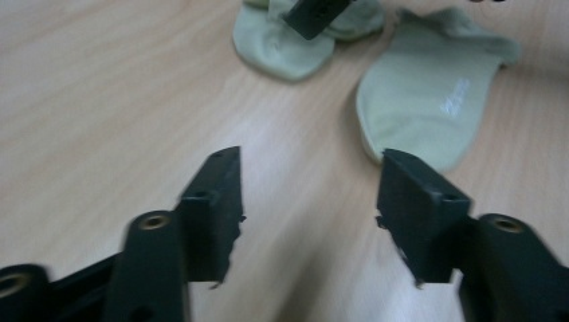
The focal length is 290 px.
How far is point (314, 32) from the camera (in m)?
0.194
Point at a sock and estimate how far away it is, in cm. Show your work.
Pixel: (426, 83)
Edge pixels: (377, 61), (479, 121)
Size in the image = sqrt((479 - 377)^2 + (121 - 61)^2) = 118 px
True size ≈ 7.9 cm
Distance from the camera = focal length * true size / size in the image = 290 * 7.9 / 118 = 19.4 cm
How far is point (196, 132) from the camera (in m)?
0.167
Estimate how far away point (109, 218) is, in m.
0.135
